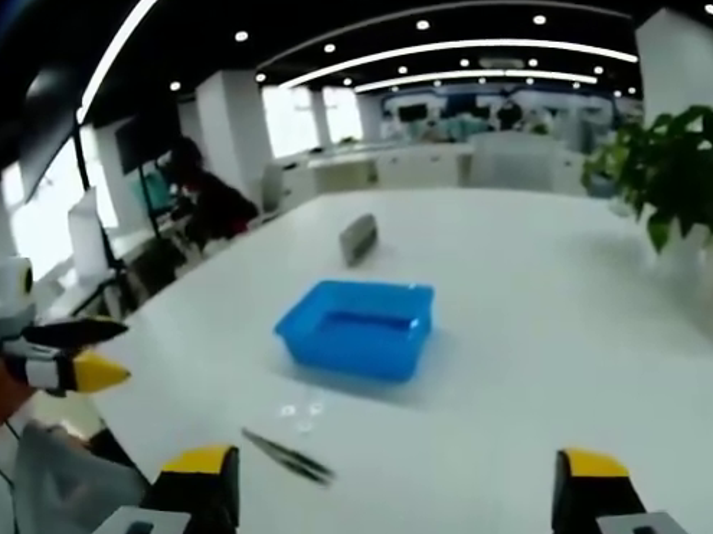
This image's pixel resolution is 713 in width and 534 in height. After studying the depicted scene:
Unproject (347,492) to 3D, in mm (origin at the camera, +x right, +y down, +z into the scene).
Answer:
(-13, 184, 201)

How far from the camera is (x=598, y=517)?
0.036m

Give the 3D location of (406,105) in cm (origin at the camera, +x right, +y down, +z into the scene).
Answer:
(83.0, -300.0, 501.6)

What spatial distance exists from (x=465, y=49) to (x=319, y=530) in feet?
19.311

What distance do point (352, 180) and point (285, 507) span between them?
12.439ft

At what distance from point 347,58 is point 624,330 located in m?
5.274

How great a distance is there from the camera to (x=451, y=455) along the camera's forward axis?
0.213 m

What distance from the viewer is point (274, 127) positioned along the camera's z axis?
4.718 m

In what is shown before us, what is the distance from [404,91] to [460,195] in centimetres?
522.4

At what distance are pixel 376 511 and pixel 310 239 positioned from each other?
2.243 feet

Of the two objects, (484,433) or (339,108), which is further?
(339,108)

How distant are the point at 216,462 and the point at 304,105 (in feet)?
20.191

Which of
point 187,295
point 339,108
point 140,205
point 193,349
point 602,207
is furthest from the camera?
point 339,108

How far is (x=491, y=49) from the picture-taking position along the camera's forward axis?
381.6 cm

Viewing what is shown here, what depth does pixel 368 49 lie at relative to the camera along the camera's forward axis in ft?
13.005

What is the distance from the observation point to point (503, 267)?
0.487m

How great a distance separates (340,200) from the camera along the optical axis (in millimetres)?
1161

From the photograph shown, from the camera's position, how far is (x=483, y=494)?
172 millimetres

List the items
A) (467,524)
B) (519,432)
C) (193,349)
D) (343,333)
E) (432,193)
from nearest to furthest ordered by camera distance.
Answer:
(467,524) → (519,432) → (343,333) → (193,349) → (432,193)

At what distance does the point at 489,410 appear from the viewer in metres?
0.245

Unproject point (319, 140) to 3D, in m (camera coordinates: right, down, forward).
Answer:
(-0.765, -2.446, 5.509)

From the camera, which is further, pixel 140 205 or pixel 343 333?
pixel 140 205

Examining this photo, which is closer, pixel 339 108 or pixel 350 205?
pixel 350 205
